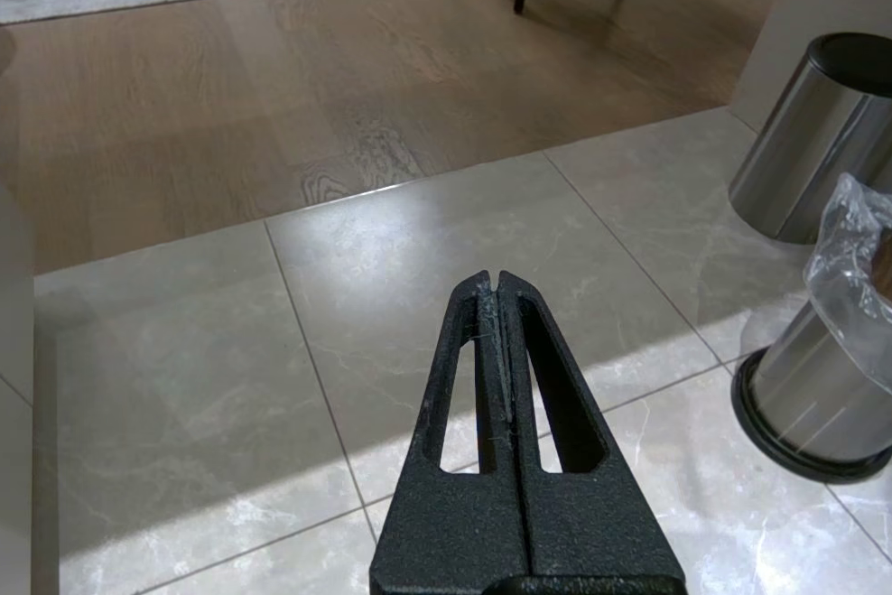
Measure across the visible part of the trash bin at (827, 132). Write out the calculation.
Actual size ≈ 20.6 cm
Endpoints: (780, 98), (878, 170)
Size in the image = √((878 − 780)² + (170 − 98)²) = 122 px
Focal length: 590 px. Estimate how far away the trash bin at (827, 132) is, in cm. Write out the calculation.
Distance from the camera = focal length × actual size / size in the image = 590 × 20.6 / 122 = 99.6 cm
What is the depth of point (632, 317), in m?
0.999
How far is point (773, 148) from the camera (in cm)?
105.9
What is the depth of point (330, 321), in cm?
97.4
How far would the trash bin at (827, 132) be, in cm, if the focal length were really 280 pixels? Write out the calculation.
Distance from the camera = focal length × actual size / size in the image = 280 × 20.6 / 122 = 47.3 cm
